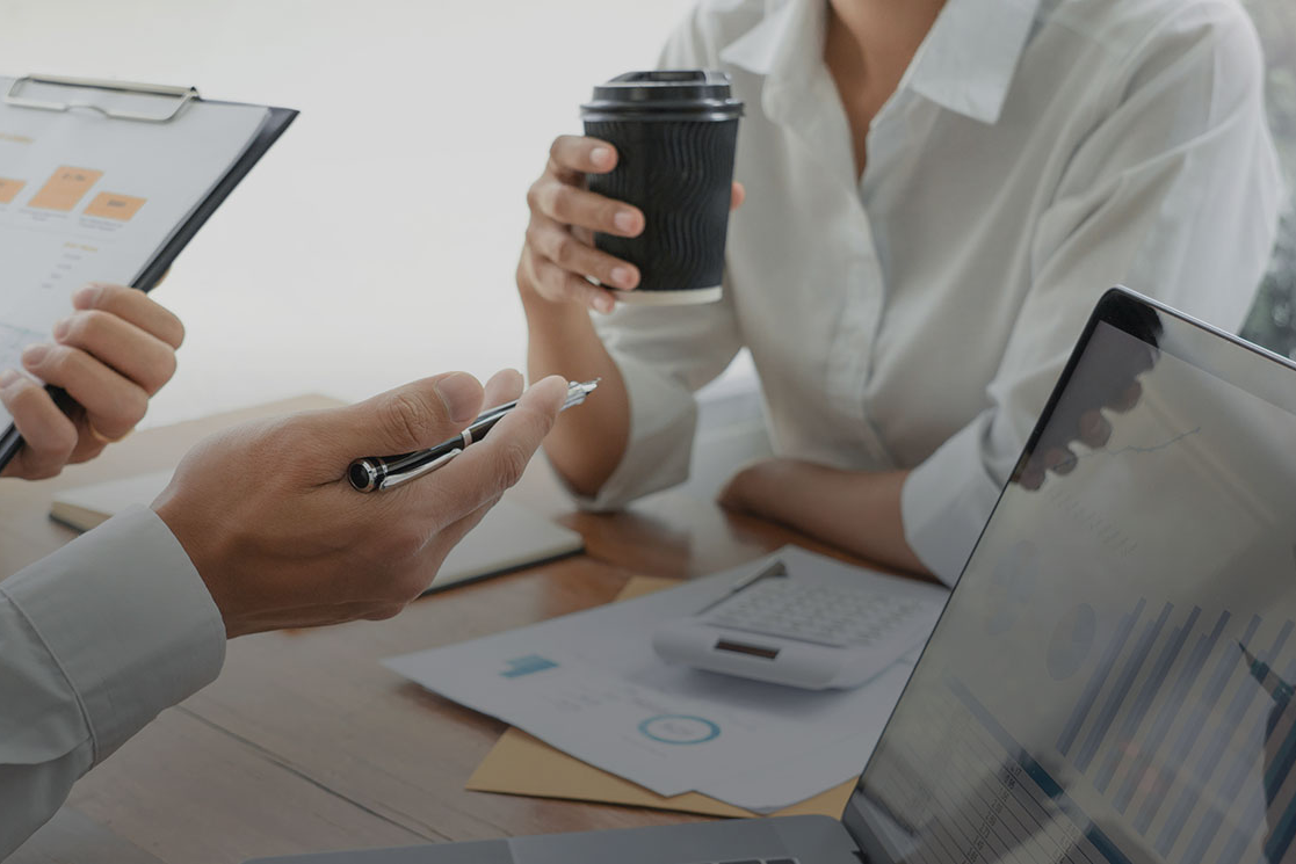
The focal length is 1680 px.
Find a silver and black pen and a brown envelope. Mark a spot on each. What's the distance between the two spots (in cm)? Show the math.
Silver and black pen: at (443, 450), depth ≈ 69.9 cm
Brown envelope: at (603, 786), depth ≈ 73.3 cm
Offset across the image ≈ 16.2 cm
Depth offset = 73.3 − 69.9 = 3.4 cm
Straight-line distance = √(offset across the image² + depth offset²) = √(16.2² + 3.4²) = 16.6 cm
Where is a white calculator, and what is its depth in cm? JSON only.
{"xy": [804, 626], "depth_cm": 86.2}
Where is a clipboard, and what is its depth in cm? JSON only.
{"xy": [12, 442], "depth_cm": 82.4}
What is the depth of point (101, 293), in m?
0.854
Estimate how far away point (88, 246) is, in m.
0.864
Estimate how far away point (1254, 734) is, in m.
0.506
